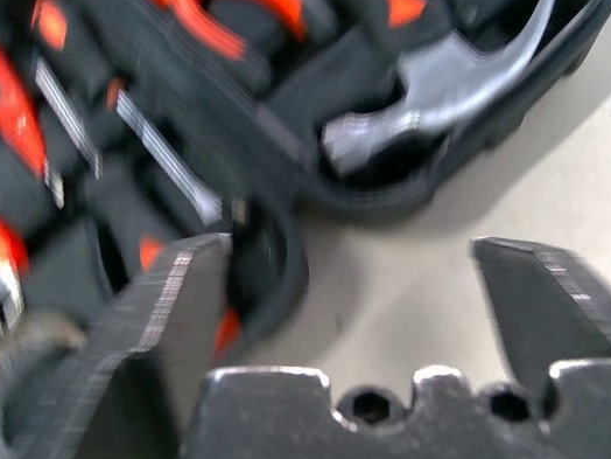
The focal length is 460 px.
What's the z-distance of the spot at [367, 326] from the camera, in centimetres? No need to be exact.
17
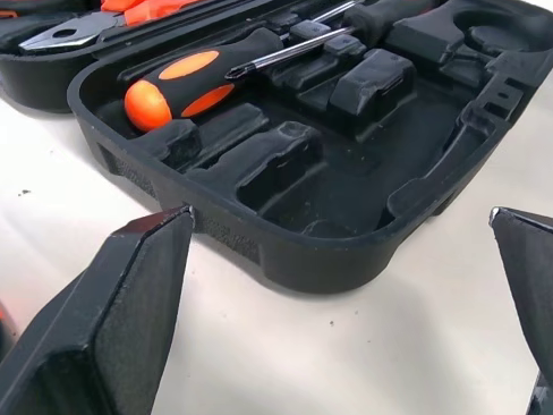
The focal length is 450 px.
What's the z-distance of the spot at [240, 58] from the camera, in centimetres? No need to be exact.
20
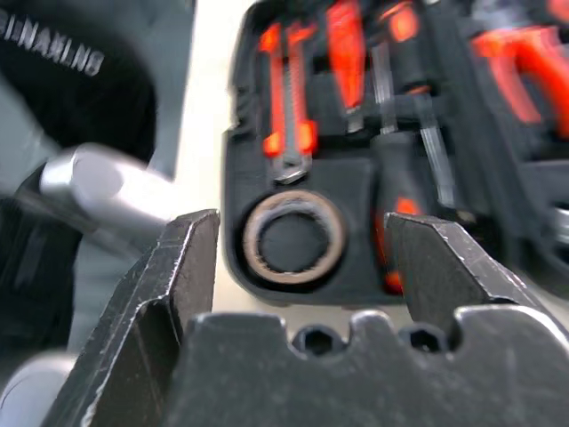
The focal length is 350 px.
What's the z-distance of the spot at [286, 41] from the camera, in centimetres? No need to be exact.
26
